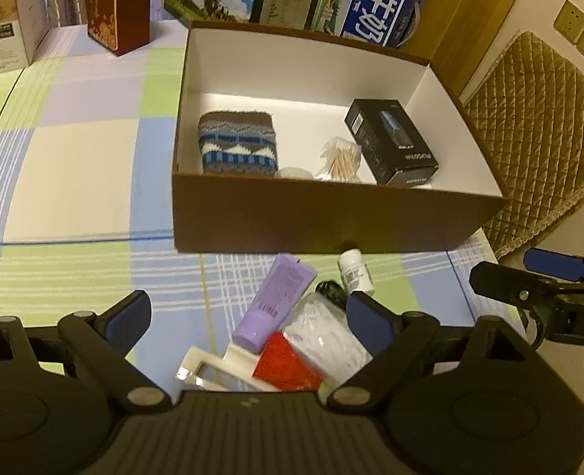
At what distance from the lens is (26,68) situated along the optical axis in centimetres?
38.9

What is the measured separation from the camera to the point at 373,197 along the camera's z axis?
0.941ft

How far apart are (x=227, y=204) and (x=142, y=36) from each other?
396 mm

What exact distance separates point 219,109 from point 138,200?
0.173 m

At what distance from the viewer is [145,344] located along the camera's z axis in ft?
0.917

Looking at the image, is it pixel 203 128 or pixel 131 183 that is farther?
pixel 203 128

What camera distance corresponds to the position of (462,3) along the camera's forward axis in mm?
643

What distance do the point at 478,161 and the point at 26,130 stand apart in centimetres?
56.8

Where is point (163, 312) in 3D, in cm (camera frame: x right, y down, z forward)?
(-11.4, 7.0, 29.9)

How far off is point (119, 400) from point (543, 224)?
0.889 meters

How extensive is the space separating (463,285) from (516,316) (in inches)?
4.05

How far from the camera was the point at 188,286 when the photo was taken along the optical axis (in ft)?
1.045

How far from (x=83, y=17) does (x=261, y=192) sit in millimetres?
1387

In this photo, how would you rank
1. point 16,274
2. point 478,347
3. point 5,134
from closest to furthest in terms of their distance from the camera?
point 478,347
point 16,274
point 5,134

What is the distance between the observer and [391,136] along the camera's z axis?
427 millimetres

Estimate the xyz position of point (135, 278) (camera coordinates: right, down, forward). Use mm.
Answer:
(-146, 41, 306)

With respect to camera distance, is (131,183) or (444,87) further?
(444,87)

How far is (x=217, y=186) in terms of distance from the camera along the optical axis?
24.6 cm

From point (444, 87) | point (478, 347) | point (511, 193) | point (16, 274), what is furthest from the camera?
point (511, 193)

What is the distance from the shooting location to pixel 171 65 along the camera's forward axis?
18.23 inches

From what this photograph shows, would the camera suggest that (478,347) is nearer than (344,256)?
Yes

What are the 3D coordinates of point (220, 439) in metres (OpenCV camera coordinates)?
(-0.011, 0.034, 0.051)

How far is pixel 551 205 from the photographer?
0.657 m
